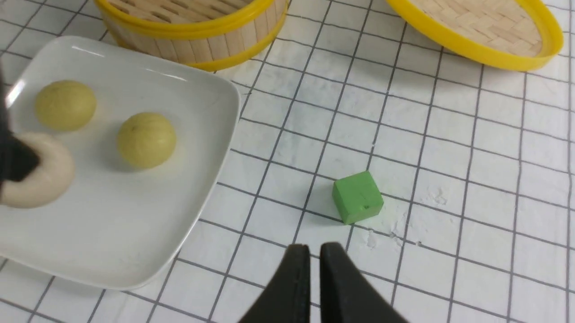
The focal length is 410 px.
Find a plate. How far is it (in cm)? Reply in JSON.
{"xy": [102, 238], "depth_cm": 37.3}
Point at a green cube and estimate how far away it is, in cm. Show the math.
Location: (356, 194)
Opposite edges: (350, 176), (365, 218)
Size in pixels = sqrt((365 - 350)^2 + (218 - 176)^2) = 45 px
True size: about 4.2 cm
Distance = focal length * true size / size in pixels = 410 * 4.2 / 45 = 38.3 cm
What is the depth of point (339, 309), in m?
0.08
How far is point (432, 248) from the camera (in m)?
0.38
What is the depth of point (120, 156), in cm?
40.9
